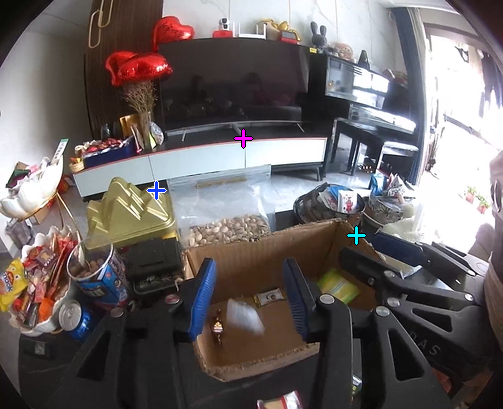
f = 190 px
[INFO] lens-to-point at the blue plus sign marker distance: 36.7 cm
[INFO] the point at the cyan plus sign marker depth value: 24.9 cm
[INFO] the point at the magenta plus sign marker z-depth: 123.9 cm
